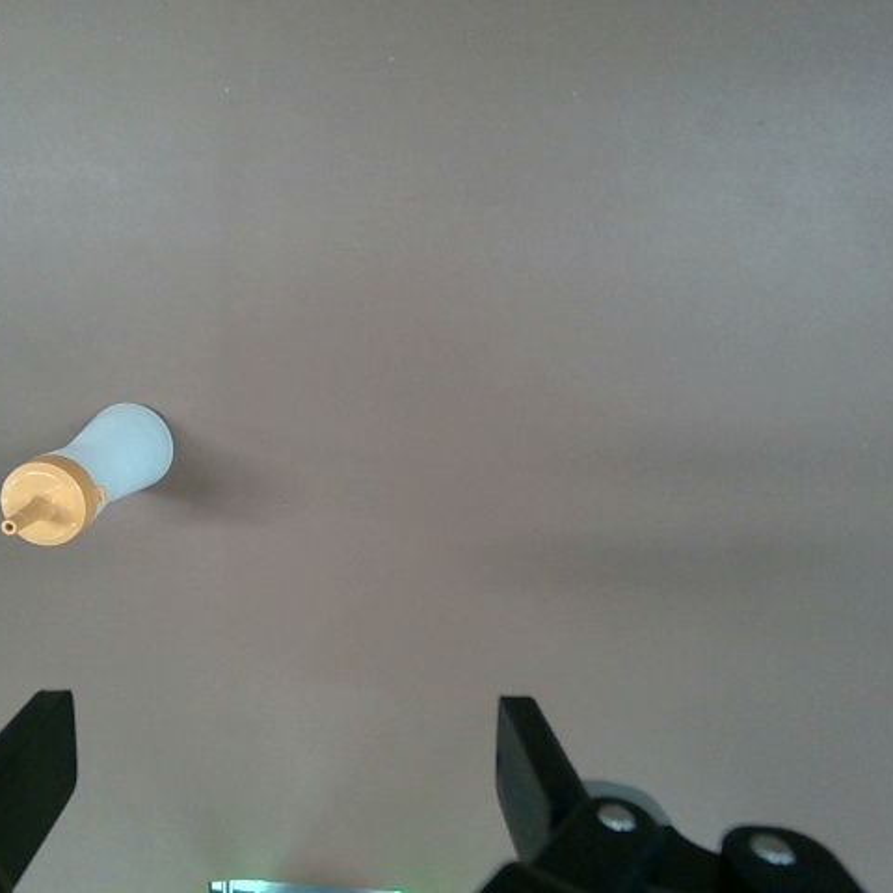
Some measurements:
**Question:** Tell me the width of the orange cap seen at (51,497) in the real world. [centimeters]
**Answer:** 5.5

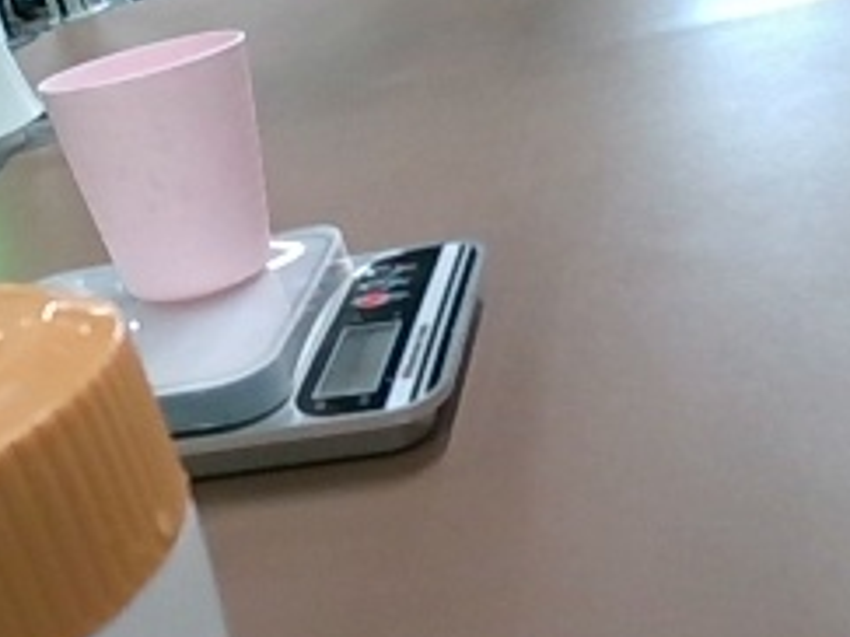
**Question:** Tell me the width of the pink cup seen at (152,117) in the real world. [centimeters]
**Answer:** 6.4

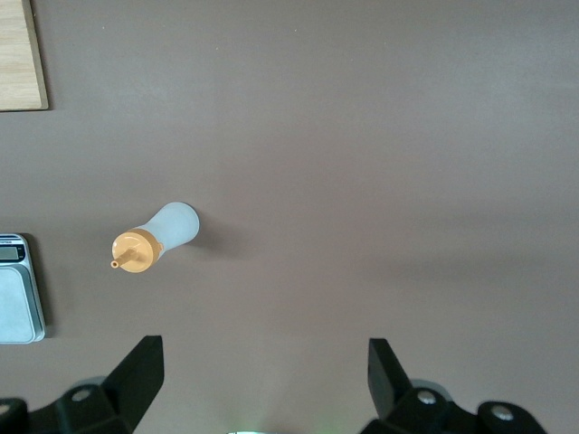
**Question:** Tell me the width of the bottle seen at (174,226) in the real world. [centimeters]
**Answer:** 4.7

